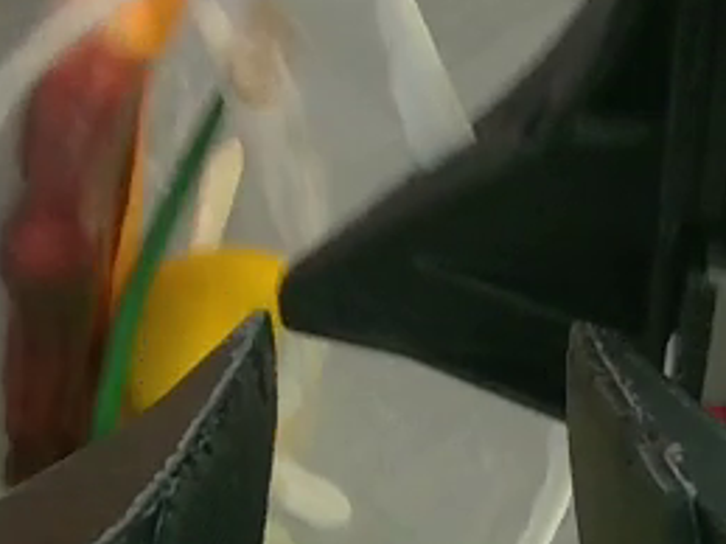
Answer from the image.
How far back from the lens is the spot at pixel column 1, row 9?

Its depth is about 490 mm.

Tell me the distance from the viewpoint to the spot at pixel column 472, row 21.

The depth is 594 mm.

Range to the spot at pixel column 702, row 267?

173 mm or so.

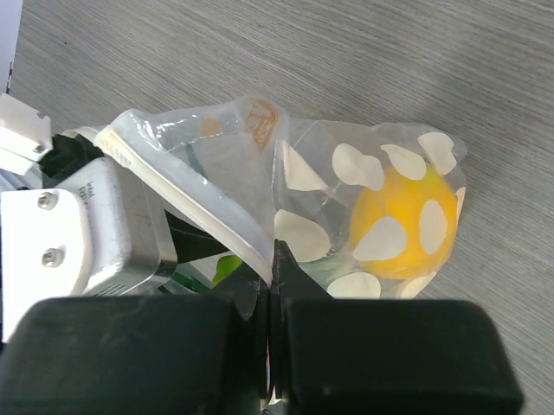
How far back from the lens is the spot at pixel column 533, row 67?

Its depth is about 215 mm.

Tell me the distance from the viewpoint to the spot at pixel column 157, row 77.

The depth is 352 mm.

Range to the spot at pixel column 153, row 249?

106 mm or so.

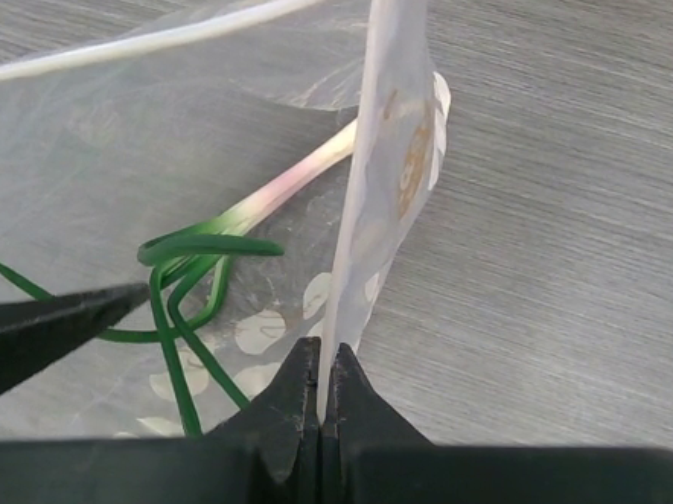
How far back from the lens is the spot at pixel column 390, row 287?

Its depth is about 339 mm.

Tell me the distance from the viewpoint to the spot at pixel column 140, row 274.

The depth is 356 mm.

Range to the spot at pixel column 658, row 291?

317 mm or so.

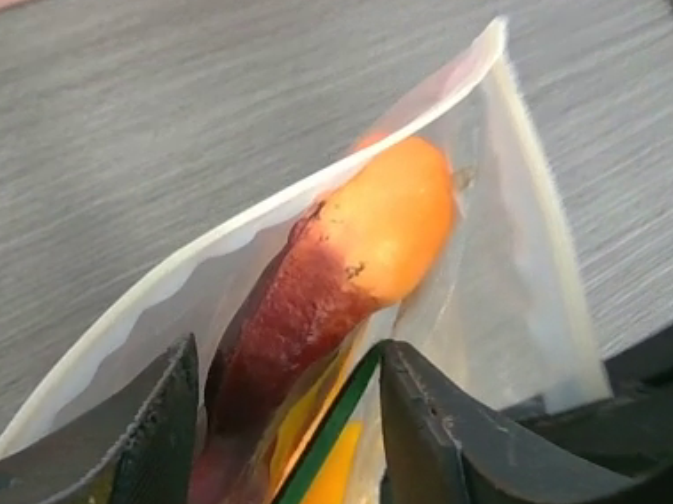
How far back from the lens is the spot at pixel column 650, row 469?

Its depth is about 110 mm.

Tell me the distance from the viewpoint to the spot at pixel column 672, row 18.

The depth is 469 mm.

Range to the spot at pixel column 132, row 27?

342 mm or so.

